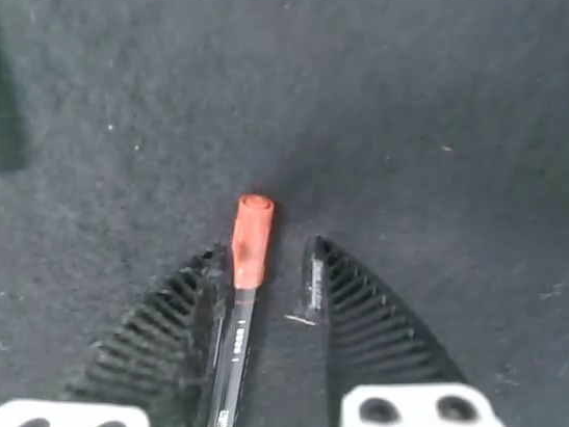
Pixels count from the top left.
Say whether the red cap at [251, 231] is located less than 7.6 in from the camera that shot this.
Yes
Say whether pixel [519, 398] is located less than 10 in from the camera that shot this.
Yes
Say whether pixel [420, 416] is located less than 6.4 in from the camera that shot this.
Yes
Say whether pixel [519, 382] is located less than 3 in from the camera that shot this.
No
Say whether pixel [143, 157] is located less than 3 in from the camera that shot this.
No
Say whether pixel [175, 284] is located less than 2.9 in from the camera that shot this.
No
